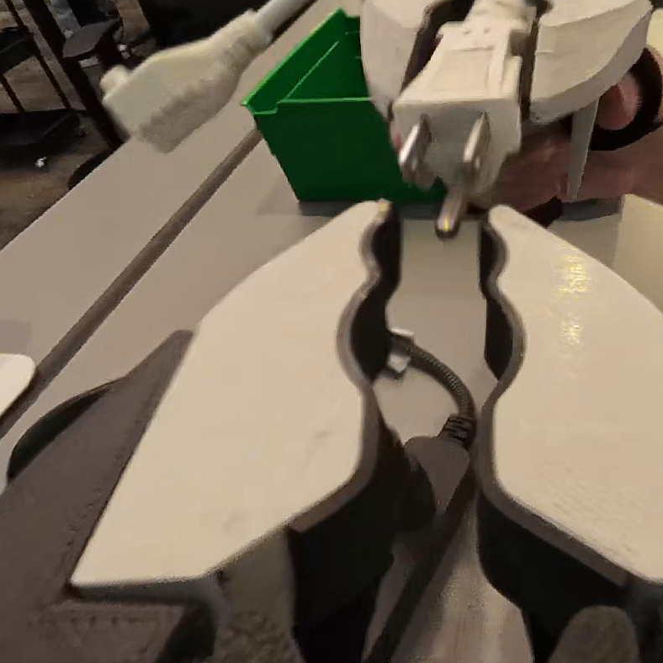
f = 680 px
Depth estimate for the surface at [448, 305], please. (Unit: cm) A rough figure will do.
46
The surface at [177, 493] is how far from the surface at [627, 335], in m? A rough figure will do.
0.06
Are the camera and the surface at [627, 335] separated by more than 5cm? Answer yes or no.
Yes.
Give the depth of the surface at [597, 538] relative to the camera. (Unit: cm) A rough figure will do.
7
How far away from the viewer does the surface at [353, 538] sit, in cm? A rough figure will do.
8
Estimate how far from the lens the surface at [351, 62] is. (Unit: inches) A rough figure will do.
27
